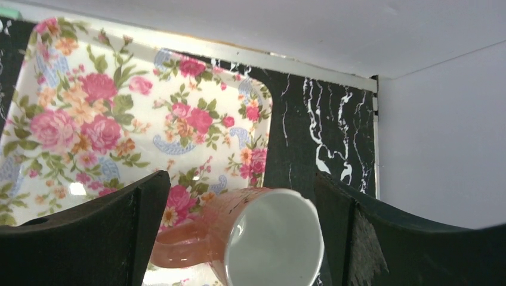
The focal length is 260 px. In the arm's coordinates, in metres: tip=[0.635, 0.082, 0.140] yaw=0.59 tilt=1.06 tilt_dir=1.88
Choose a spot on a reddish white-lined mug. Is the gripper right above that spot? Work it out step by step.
Reddish white-lined mug: at (268, 244)
Where the gripper would land: (191, 177)
Error right in the image ≈ 0.059 m
Error up in the image ≈ -0.061 m
Image right, in the arm's axes = (cos(yaw), sin(yaw)) = (cos(0.59), sin(0.59)) = (0.831, 0.556)
Image up, in the arm's axes = (-sin(yaw), cos(yaw)) = (-0.556, 0.831)
Move = error right · image right + error up · image up = 0.059 · (0.831, 0.556) + (-0.061) · (-0.556, 0.831) = (0.083, -0.018) m
New position = tip + move = (0.635, 0.082) + (0.083, -0.018) = (0.718, 0.064) m
Distance to move = √(0.083² + (-0.018)²) = 0.085 m
Lined up (within 0.02 m)? 0.085 ≥ 0.02, so no
